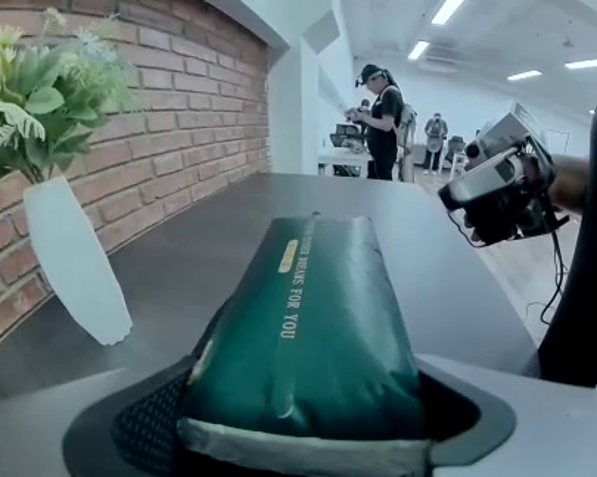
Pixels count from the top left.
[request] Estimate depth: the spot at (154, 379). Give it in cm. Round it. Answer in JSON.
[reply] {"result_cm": 7}
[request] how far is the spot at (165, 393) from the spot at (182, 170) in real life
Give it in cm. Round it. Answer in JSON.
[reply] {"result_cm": 67}
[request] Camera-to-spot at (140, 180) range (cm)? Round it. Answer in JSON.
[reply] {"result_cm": 47}
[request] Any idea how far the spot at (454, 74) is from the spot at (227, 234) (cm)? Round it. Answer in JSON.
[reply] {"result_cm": 650}
